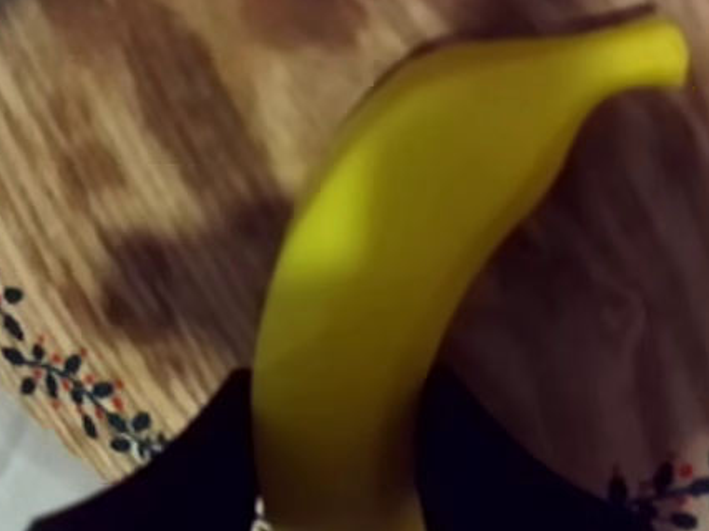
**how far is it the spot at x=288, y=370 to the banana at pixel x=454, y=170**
About 4.4 centimetres.

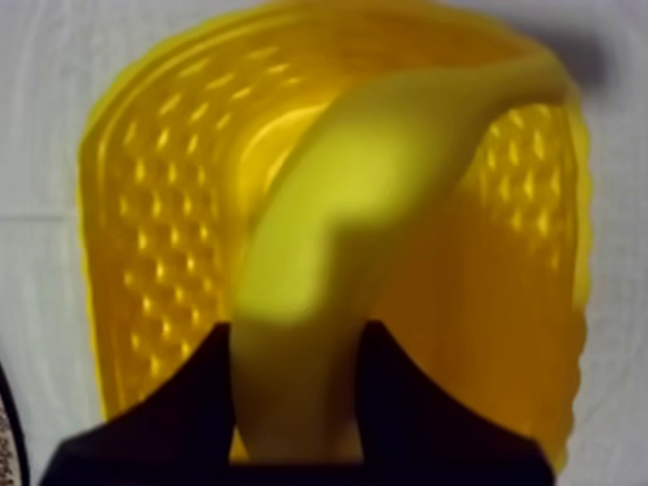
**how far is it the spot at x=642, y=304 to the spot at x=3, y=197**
About 41.0 centimetres.

